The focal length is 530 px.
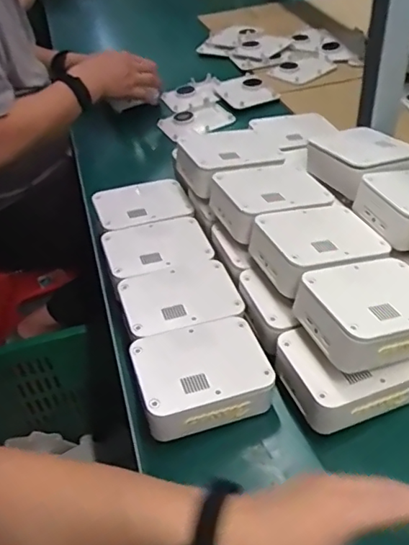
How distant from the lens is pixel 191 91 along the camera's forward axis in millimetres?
1088

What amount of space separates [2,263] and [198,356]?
1.097 meters

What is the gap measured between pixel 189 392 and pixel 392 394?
19.0 centimetres

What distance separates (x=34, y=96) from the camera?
0.880 meters

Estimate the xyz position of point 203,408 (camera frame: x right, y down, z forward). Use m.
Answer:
(-0.001, 0.127, 0.493)

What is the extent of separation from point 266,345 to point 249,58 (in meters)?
0.782

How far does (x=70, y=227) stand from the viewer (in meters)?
1.345

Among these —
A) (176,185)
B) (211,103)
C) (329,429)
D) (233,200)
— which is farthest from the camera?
(211,103)

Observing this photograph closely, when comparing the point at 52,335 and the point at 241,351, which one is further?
the point at 52,335

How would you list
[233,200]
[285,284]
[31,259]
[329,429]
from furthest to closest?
[31,259] > [233,200] > [285,284] > [329,429]

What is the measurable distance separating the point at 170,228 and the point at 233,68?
0.586 meters

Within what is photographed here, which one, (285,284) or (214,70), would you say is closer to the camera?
(285,284)

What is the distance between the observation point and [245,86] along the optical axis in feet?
3.484

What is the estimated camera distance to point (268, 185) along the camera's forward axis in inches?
25.04

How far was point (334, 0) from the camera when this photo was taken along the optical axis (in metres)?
1.547

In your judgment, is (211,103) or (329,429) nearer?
(329,429)

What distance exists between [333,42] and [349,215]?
71.6 cm

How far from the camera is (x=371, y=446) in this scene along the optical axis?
19.28 inches

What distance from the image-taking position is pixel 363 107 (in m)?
0.731

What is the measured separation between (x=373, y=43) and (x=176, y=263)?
38.1 centimetres

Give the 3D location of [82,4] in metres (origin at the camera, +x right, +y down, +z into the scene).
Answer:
(-0.413, -0.908, 1.821)

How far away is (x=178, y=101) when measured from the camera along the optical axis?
105.5cm

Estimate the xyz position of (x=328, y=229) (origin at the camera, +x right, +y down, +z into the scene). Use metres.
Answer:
(0.136, -0.047, 0.576)
